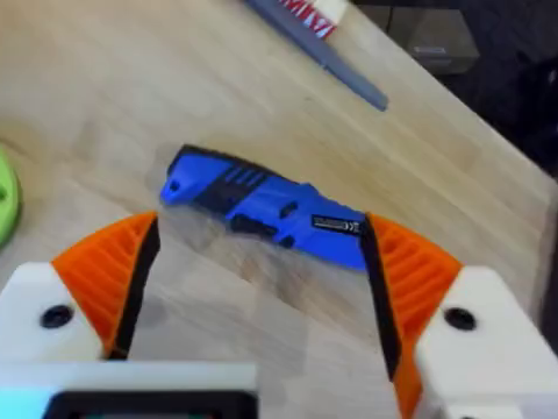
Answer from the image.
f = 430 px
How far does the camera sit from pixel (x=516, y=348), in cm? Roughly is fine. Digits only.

12

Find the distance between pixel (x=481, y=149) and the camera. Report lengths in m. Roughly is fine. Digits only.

0.51

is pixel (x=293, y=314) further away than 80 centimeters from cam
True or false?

False.

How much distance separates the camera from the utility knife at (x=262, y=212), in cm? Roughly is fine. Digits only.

30

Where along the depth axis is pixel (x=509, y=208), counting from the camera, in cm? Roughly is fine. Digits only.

51

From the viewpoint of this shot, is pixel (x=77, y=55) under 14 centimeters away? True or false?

False.

